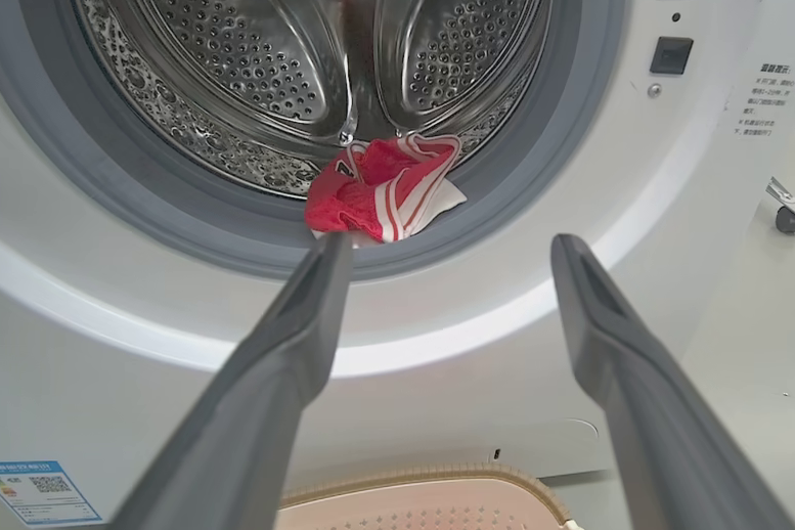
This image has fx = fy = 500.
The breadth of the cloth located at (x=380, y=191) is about 4 inches.
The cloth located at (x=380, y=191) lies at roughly 15 inches from the camera.
